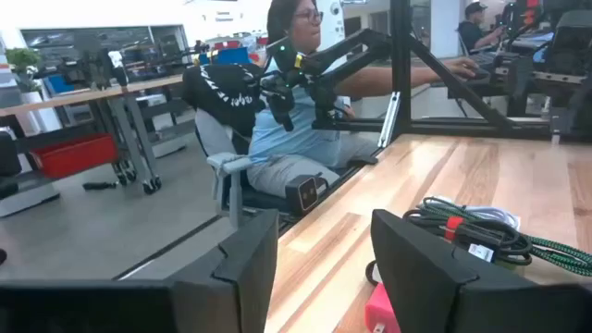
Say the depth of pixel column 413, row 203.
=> 451mm.
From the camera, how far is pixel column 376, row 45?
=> 861mm.
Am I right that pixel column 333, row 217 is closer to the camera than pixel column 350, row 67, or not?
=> Yes.
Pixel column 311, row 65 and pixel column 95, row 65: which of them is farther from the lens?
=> Pixel column 95, row 65.
